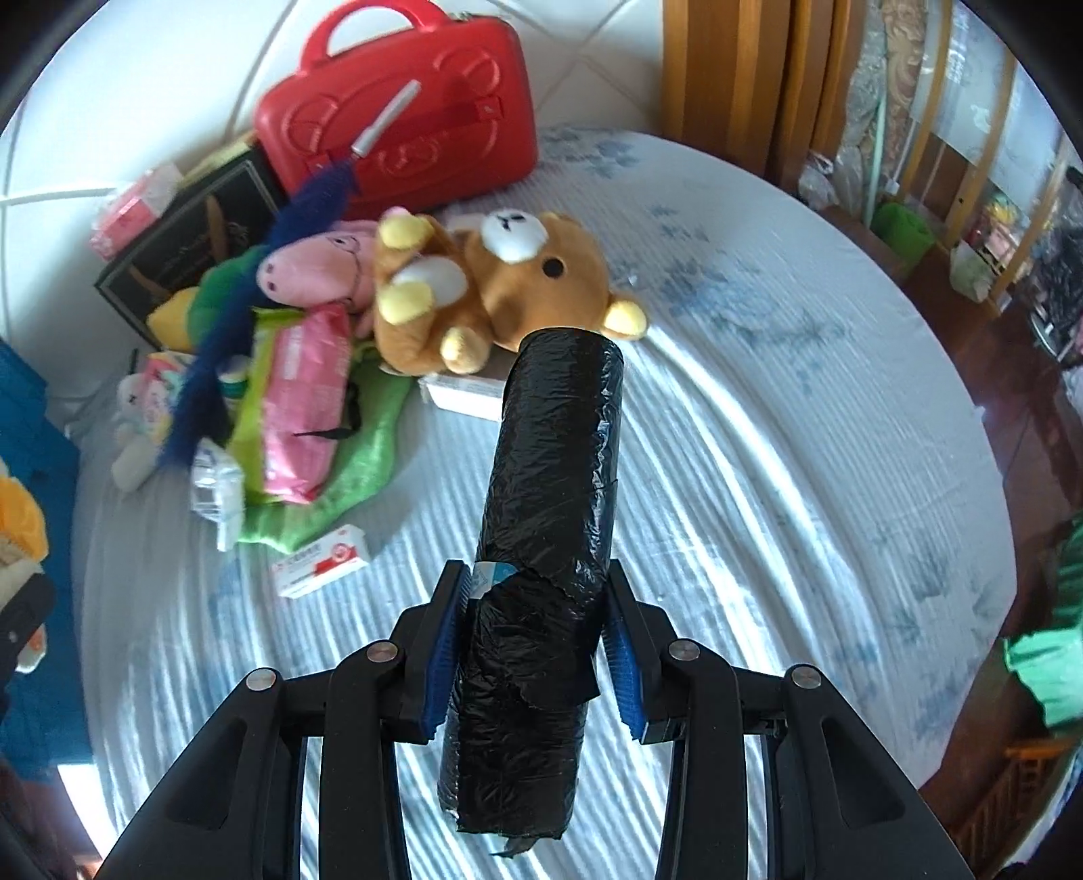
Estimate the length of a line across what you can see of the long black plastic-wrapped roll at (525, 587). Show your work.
Physical size ≈ 3.2 cm
Endpoints: (474, 578), (603, 601)
Apparent size = √((603 - 474)² + (601 - 578)²) = 131 px
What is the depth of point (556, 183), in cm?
43.1
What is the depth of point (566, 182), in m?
0.431
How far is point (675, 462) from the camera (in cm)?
26.8
